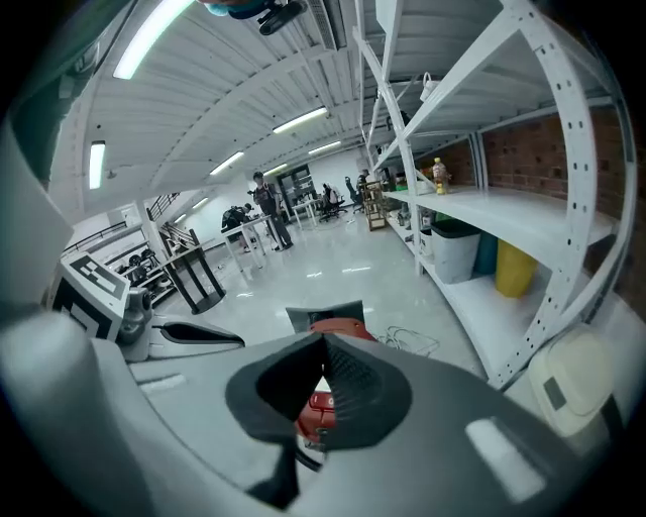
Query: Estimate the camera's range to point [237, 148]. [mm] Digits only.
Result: 3300
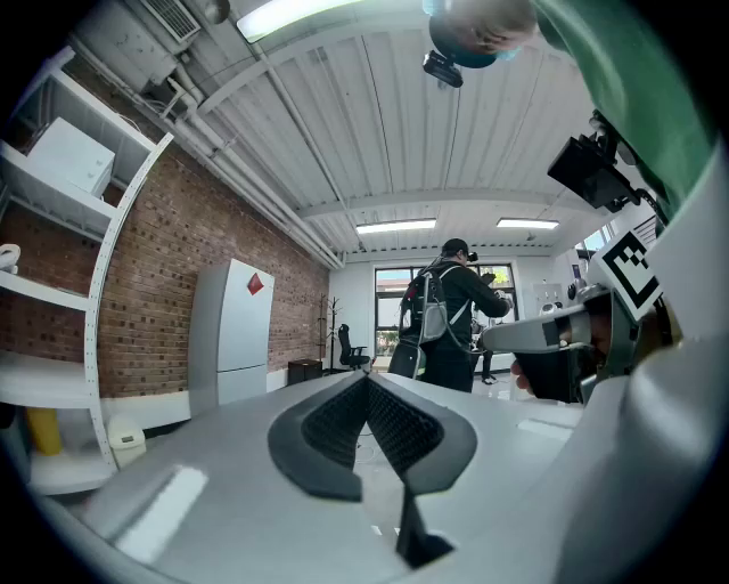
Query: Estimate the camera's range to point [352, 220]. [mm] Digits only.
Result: 2836
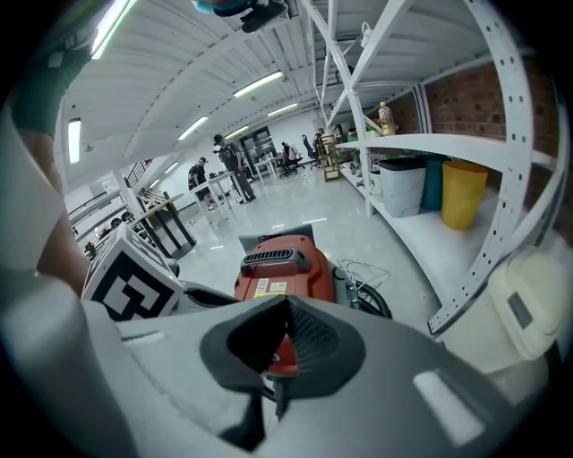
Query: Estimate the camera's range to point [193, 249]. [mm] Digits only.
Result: 1713
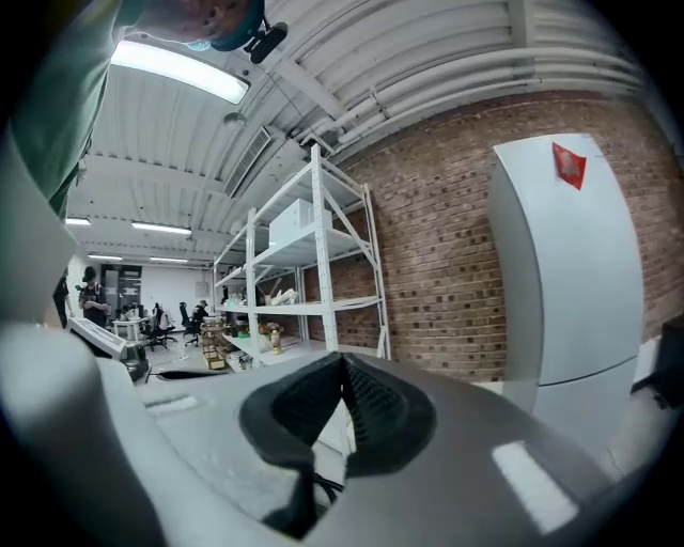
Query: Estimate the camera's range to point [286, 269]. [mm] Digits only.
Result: 1944
